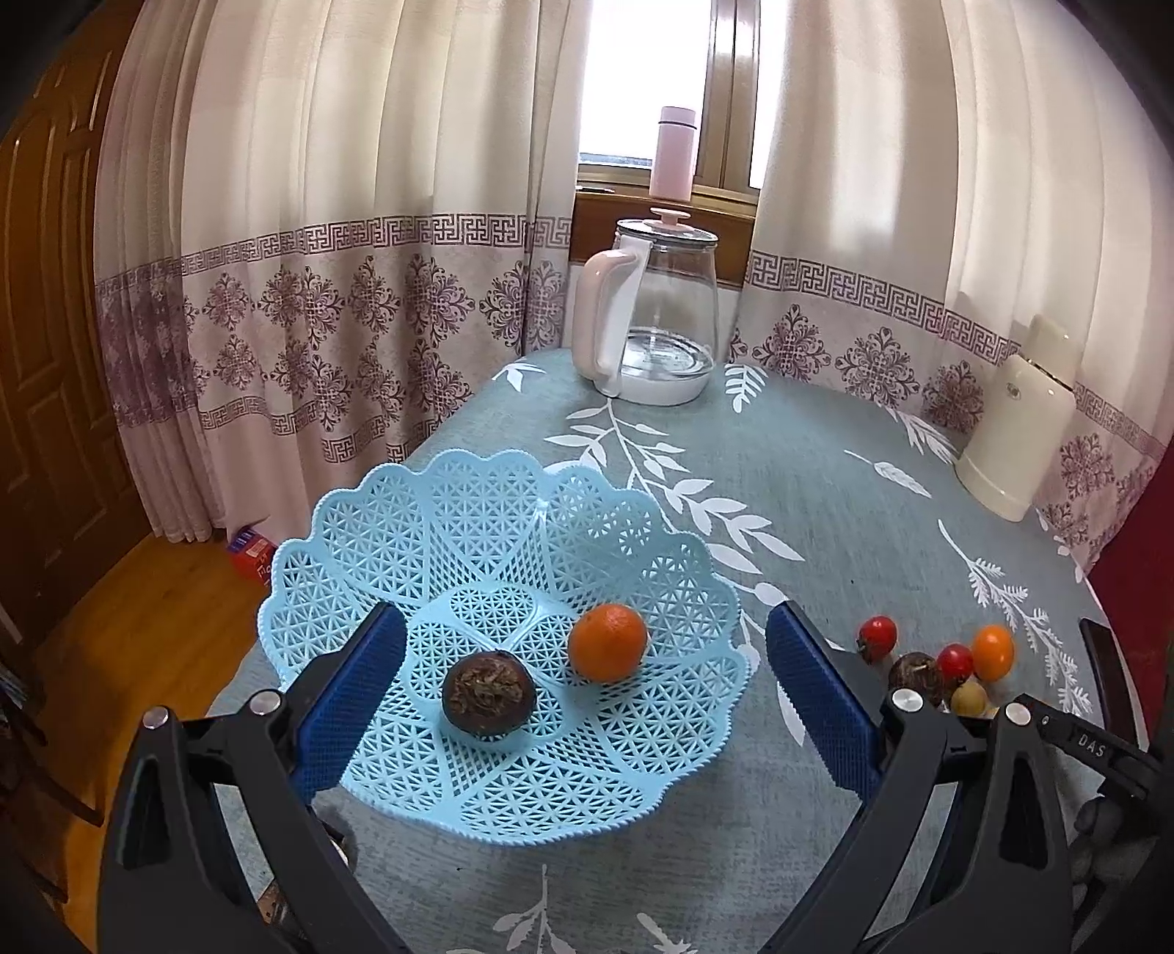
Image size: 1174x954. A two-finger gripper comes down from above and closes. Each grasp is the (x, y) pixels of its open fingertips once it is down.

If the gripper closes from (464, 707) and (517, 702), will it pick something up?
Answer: No

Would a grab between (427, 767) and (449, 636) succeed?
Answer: No

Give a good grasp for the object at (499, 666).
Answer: [[423, 711], [557, 695]]

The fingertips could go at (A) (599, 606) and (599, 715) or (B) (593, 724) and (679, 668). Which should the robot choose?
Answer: A

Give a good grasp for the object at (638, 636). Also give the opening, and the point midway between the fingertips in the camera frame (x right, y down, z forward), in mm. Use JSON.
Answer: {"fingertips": [[548, 642], [659, 670]], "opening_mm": 57, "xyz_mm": [10, 88, 213]}

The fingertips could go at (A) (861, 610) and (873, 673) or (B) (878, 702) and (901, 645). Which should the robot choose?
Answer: A

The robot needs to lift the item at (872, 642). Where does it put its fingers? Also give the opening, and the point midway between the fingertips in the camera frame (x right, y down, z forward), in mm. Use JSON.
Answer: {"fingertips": [[838, 633], [905, 641]], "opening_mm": 58, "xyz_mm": [185, 100, 232]}

